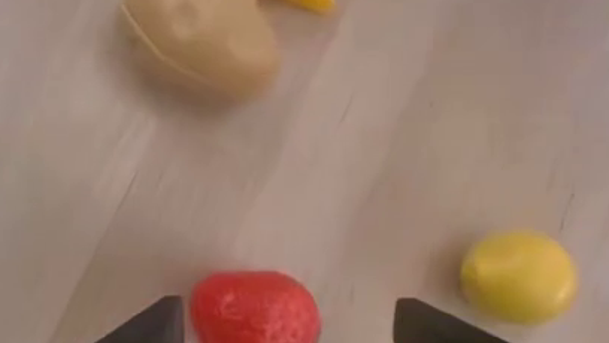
direction to move the red strawberry at x=254, y=325 to reach the yellow lemon at x=518, y=275, left or right: right
To sit at the horizontal centre of the frame, the tan potato at x=202, y=38 should move right.
For the red strawberry at x=254, y=325 versus the tan potato at x=202, y=38 in the camera frame, the vertical direction is down.
